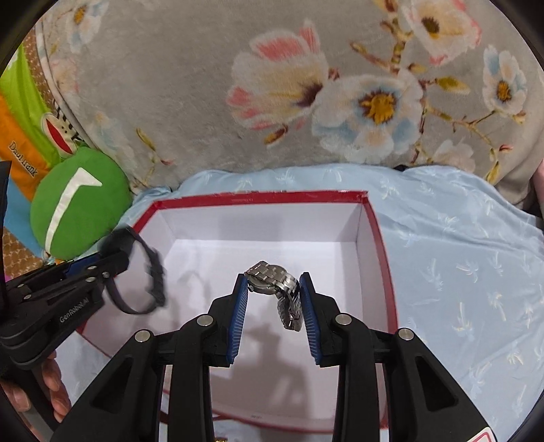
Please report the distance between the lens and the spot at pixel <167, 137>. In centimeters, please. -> 38 cm
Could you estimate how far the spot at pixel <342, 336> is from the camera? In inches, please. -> 3 in
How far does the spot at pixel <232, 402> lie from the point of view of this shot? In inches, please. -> 7 in
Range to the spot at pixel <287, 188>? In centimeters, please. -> 35 cm
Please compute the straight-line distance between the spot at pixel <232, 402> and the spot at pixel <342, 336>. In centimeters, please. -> 19 cm
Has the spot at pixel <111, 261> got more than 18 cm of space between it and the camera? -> no
